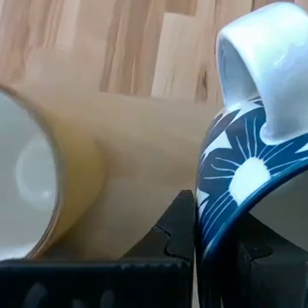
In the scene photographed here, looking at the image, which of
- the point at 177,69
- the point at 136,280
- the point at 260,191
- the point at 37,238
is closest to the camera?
the point at 136,280

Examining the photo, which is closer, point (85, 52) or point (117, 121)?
point (117, 121)

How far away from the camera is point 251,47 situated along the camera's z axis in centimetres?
7.2

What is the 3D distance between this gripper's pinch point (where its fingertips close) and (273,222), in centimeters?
2.9

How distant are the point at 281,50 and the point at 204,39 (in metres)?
0.231

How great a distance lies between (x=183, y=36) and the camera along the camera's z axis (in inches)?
11.11

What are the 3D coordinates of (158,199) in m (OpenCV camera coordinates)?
(0.004, 0.039, 0.234)

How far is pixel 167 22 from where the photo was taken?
0.284m

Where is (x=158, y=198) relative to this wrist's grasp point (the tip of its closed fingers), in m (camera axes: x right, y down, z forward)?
(-0.016, 0.018, 0.126)

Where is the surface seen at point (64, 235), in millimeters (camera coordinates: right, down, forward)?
(-74, 69, 239)

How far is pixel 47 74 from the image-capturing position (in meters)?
0.291

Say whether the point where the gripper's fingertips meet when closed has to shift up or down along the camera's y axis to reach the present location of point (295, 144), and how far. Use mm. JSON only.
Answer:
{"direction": "up", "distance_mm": 23}

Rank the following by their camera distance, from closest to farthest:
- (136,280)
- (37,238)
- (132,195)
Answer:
(136,280)
(37,238)
(132,195)

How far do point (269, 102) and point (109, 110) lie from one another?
0.601 ft

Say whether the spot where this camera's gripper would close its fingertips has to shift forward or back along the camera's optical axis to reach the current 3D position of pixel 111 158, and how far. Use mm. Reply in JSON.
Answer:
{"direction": "forward", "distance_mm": 130}

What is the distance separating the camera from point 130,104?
23.8 cm

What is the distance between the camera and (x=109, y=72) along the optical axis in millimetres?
286

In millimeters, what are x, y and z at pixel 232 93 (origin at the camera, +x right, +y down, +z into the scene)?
(33, -26, 116)

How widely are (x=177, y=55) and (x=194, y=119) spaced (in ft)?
0.284

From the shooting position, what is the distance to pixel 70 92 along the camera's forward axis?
242mm

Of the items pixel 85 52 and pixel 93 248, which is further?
pixel 85 52

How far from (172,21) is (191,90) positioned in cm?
7.3

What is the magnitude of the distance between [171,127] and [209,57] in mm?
98

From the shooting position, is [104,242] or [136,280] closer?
[136,280]

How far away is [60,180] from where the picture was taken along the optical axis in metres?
0.117

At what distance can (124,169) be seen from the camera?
9.31 inches

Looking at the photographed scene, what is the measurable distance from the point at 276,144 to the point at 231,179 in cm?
1.6
